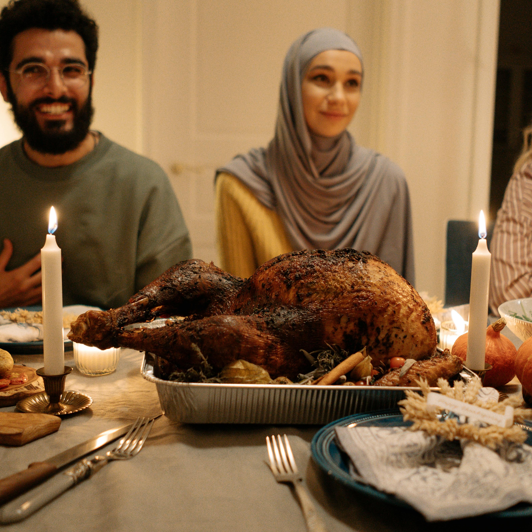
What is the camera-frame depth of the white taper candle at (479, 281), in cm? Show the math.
Edge pixels: (483, 213), (474, 370)
Real size across the view ~ 23.2 cm
Apparent size = sqrt((483 - 474)**2 + (370 - 213)**2) = 157 px
Focal length ~ 550 px
Depth = focal length * real size / apparent size = 550 * 23.2 / 157 = 81.3 cm
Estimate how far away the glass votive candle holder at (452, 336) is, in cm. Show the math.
Edge pixels: (450, 320), (450, 349)
Real size across the view ~ 5.6 cm
Apparent size = 349 - 320 = 29 px
Depth = focal length * real size / apparent size = 550 * 5.6 / 29 = 106.2 cm
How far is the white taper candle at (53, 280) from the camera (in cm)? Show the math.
Edge pixels: (50, 207), (55, 375)
Real size across the view ~ 24.7 cm
Apparent size = sqrt((55 - 50)**2 + (375 - 207)**2) = 168 px
Depth = focal length * real size / apparent size = 550 * 24.7 / 168 = 80.9 cm
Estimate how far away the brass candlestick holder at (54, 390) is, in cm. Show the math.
Edge pixels: (16, 404), (92, 399)
Real size across the view ~ 11.4 cm
Apparent size = sqrt((92 - 16)**2 + (404 - 399)**2) = 76 px
Depth = focal length * real size / apparent size = 550 * 11.4 / 76 = 82.5 cm
